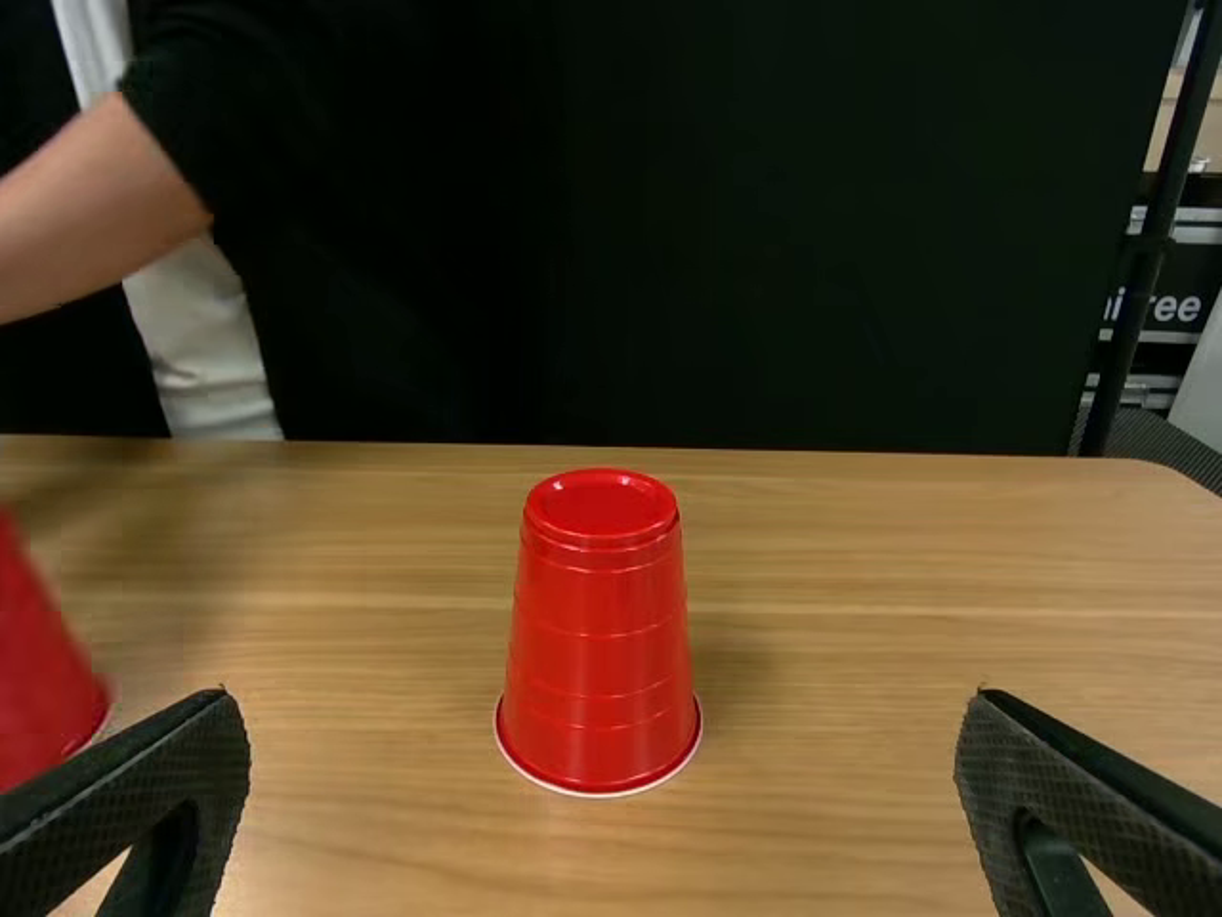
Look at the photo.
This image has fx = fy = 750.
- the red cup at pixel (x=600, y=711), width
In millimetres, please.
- The real-world width of the red cup at pixel (x=600, y=711) is close to 72 millimetres.
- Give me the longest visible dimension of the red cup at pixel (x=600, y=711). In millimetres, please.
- The span of the red cup at pixel (x=600, y=711) along its longest direction is 135 millimetres.
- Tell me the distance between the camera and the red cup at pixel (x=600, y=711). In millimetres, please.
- By my estimate, the red cup at pixel (x=600, y=711) is 295 millimetres from the camera.
